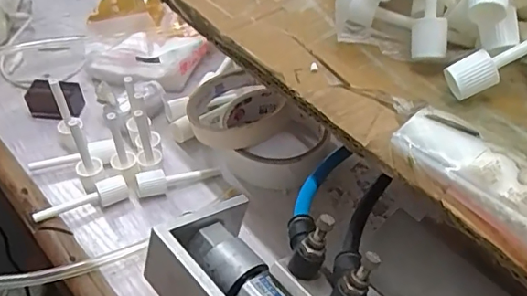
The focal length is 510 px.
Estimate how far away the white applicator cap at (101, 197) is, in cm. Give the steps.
Edge pixels: (33, 222), (126, 184)
Physical size ≈ 7.2 cm
Size in pixels = sqrt((126 - 33)^2 + (222 - 184)^2) = 100 px
Distance from the camera = focal length * physical size / size in pixels = 510 * 7.2 / 100 = 36.7 cm
